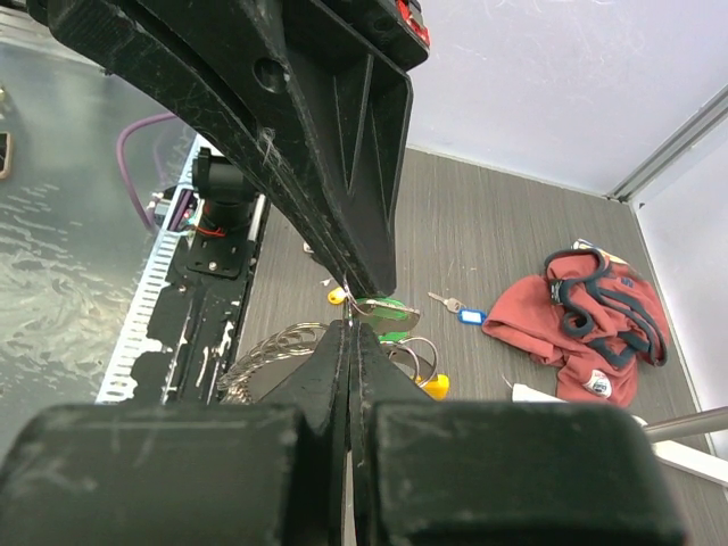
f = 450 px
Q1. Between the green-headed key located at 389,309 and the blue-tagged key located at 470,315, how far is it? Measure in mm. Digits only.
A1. 535

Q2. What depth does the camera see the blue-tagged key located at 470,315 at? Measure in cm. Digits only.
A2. 66.4

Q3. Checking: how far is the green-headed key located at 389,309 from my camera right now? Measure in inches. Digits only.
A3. 6.1

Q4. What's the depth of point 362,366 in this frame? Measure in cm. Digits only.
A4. 10.1

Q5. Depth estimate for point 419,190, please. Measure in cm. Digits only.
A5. 77.8

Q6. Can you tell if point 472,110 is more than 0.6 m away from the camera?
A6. yes

